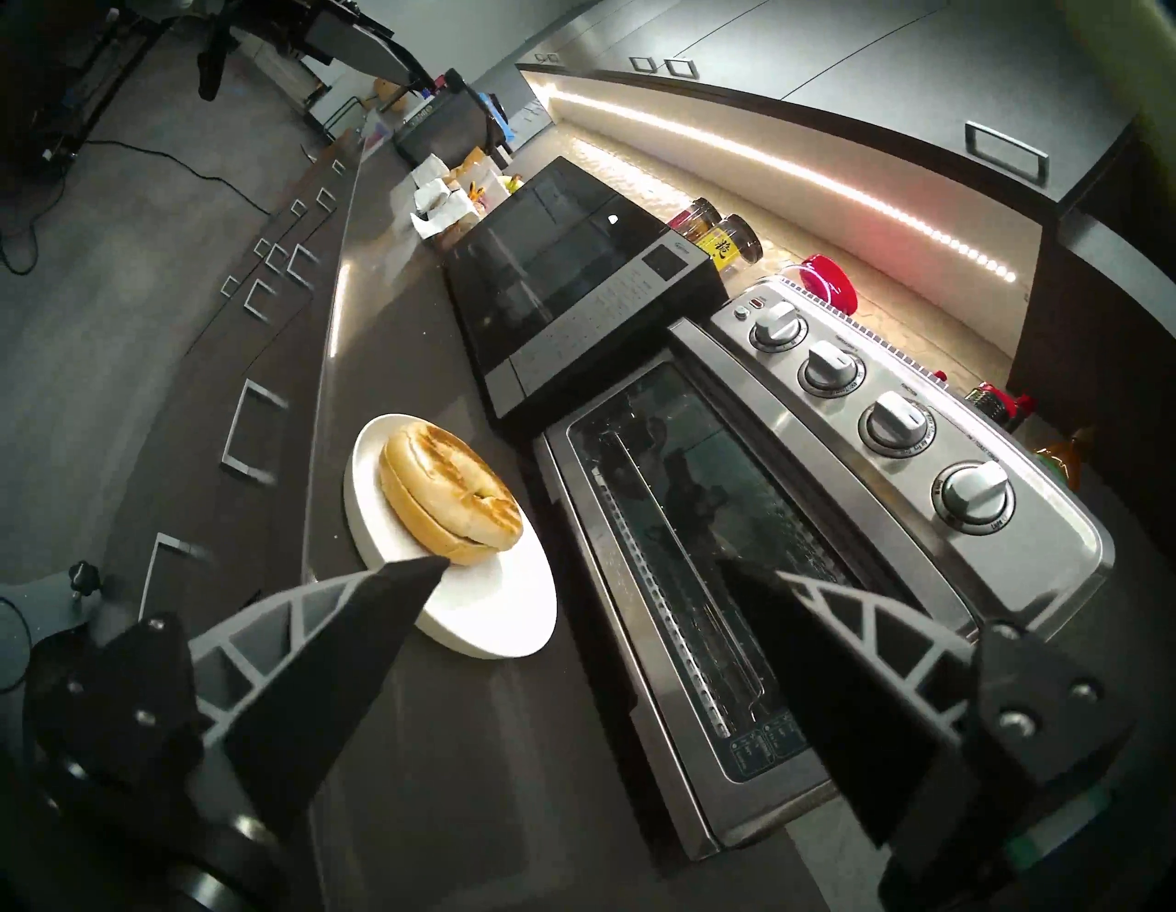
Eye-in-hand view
The width across the bagel at column 443, row 492 works out to 9.6 cm.
Out of the handle at column 974, row 128 and the bagel at column 443, row 492, closest to the camera is the bagel.
distance from the white plate at column 492, row 609 to the bagel at column 443, row 492 is roughly 7.9 cm
